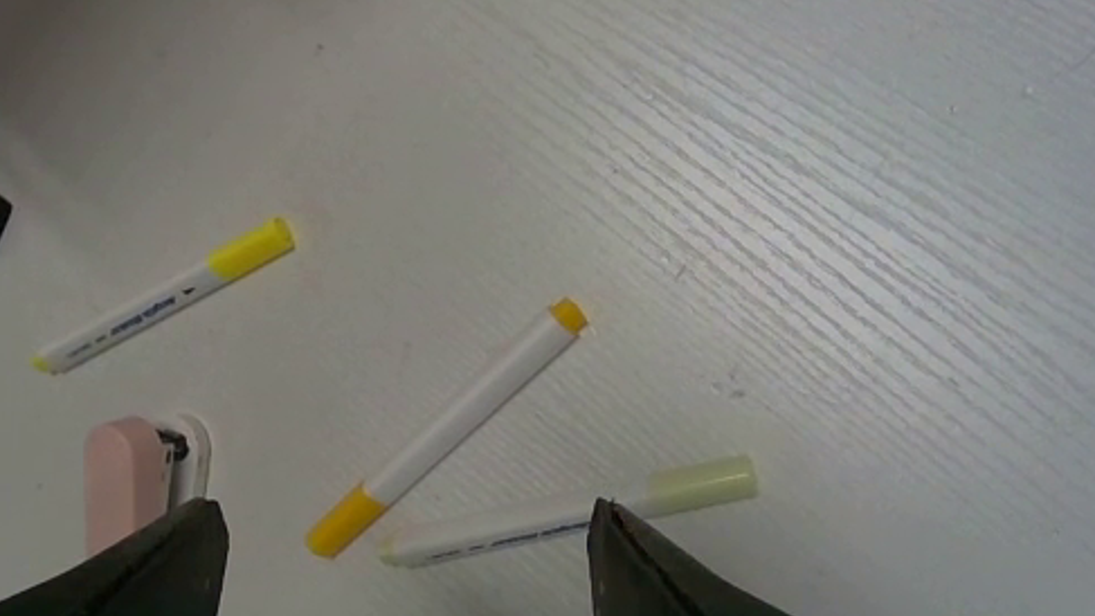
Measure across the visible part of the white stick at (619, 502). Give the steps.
Actual span ≈ 12.3 cm
Endpoints: (382, 551), (754, 475)
Span in the image = √((754 - 382)² + (551 - 475)²) = 380 px
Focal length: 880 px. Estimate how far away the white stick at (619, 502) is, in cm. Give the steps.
Distance = focal length × actual span / span in the image = 880 × 12.3 / 380 = 28.5 cm
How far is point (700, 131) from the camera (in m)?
0.26
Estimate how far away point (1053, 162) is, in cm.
23.2
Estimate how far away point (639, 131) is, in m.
0.27
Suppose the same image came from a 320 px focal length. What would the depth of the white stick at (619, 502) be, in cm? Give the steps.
Distance = focal length × actual span / span in the image = 320 × 12.3 / 380 = 10.4 cm
